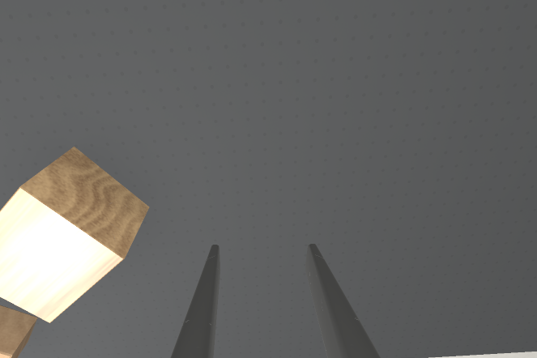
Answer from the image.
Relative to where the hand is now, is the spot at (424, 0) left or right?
right

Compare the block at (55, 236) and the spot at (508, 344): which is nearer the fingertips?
block at (55, 236)

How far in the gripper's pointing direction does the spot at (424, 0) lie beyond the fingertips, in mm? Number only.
58

